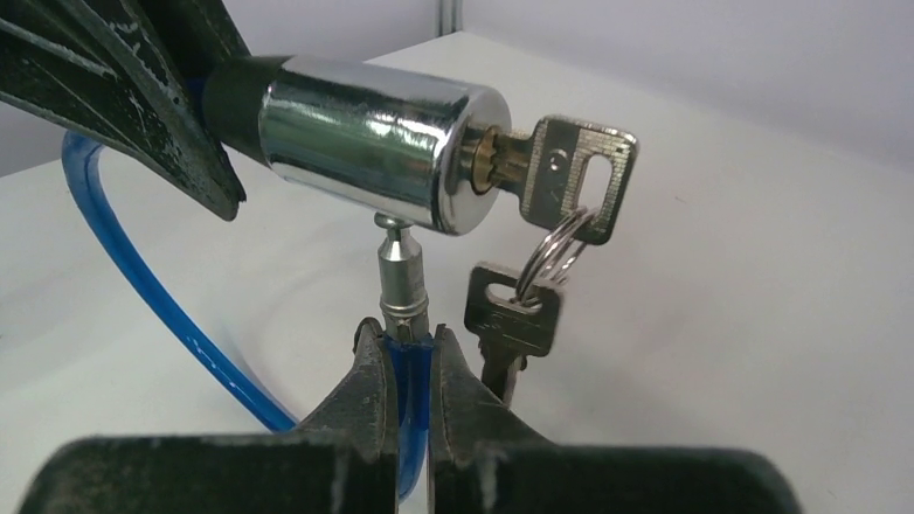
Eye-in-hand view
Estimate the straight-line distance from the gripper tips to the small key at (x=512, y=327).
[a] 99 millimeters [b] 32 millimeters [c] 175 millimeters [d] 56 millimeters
[d] 56 millimeters
